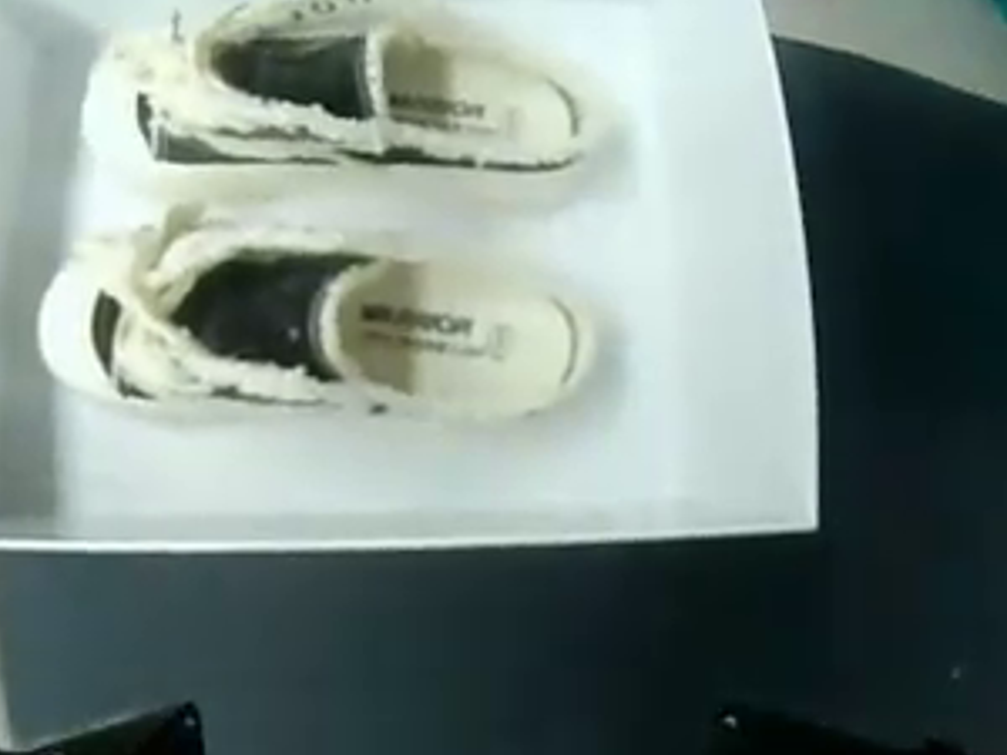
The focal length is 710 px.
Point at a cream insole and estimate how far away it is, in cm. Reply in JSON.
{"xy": [485, 343], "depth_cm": 31.2}
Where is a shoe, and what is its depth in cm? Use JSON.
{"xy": [186, 310], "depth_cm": 27.9}
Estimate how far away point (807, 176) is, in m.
0.35
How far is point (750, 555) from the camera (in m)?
0.35
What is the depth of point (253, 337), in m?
0.27
